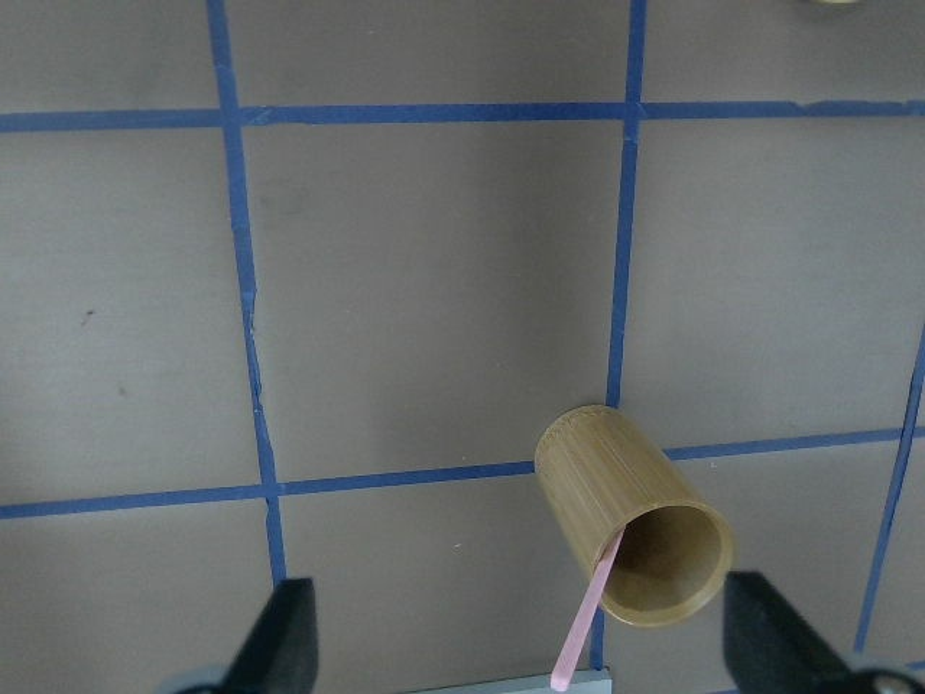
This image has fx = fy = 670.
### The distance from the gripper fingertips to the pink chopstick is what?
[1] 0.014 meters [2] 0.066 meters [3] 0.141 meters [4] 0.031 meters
3

